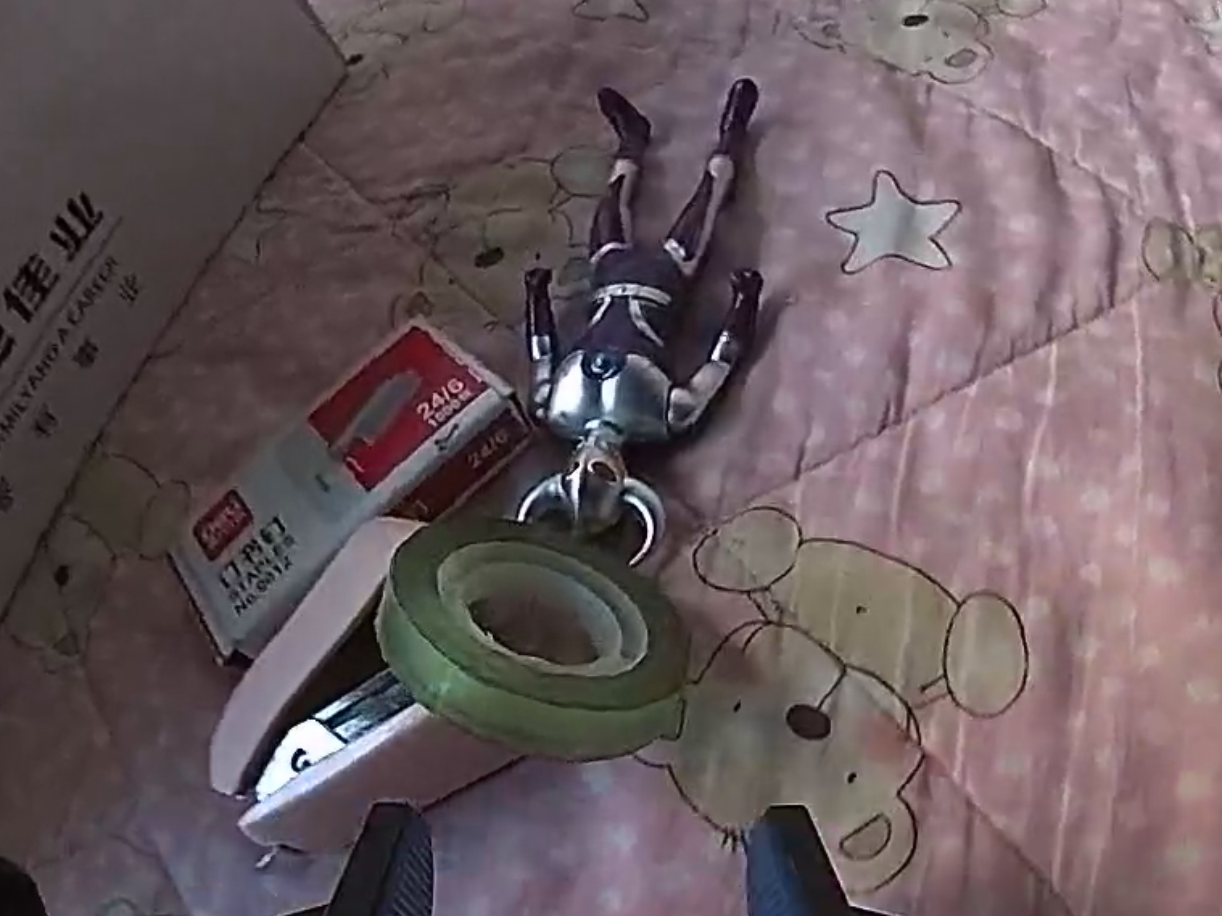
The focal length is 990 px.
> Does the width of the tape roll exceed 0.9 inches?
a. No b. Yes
b. Yes
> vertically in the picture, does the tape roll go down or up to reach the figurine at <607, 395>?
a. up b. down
a. up
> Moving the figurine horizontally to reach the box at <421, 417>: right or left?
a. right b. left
b. left
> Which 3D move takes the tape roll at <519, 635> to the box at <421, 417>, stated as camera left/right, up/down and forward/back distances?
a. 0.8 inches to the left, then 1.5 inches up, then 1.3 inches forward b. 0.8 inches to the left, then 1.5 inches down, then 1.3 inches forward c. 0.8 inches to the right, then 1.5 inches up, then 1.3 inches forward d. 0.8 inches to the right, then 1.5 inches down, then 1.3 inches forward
a. 0.8 inches to the left, then 1.5 inches up, then 1.3 inches forward
